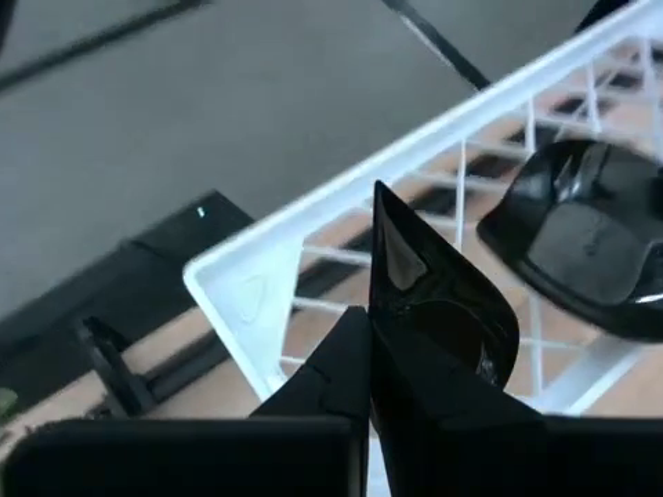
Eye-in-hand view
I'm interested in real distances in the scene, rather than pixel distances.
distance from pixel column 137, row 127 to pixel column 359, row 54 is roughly 825 millimetres
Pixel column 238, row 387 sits 329 millimetres from the camera.
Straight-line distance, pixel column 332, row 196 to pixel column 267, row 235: 37 millimetres.
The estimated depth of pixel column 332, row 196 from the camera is 220 millimetres.
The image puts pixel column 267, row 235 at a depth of 212 millimetres.
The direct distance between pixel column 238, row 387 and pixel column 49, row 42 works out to 1795 millimetres.
